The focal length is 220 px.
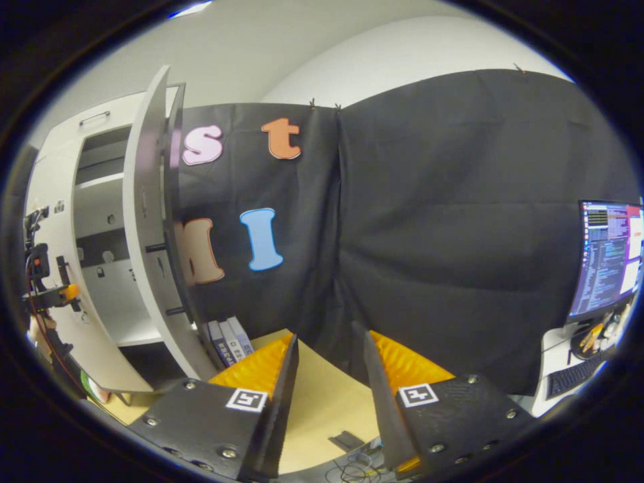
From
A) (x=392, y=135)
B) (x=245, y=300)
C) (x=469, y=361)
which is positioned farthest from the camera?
(x=245, y=300)

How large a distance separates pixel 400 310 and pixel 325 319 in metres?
0.54

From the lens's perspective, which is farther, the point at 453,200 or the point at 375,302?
the point at 375,302

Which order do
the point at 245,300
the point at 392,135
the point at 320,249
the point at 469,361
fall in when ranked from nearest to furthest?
the point at 469,361 < the point at 392,135 < the point at 245,300 < the point at 320,249

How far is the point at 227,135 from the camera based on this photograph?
87.7 centimetres

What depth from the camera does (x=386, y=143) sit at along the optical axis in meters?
0.87

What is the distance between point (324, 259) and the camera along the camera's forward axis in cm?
117.3

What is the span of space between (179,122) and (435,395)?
2.683 ft

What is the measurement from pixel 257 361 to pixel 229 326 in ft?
2.26

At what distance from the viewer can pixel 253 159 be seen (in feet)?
3.12

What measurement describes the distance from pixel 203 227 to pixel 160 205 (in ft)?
1.72

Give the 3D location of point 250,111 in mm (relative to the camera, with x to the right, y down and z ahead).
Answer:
(-387, -800, 912)

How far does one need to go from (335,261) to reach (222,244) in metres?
0.62

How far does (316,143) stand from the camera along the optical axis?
3.484 ft

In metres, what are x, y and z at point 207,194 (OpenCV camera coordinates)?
(-0.526, -0.246, 0.869)

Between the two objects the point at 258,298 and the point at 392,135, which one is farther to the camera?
the point at 258,298

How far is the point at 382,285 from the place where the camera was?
3.182ft

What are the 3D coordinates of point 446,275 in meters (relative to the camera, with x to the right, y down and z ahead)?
(0.470, 0.143, 0.704)

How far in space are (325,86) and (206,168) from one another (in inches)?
49.44

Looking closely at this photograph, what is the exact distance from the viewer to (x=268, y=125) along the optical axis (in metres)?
0.96

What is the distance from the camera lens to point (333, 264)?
1217 mm

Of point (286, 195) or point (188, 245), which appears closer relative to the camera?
point (188, 245)

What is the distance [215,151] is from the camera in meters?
0.86
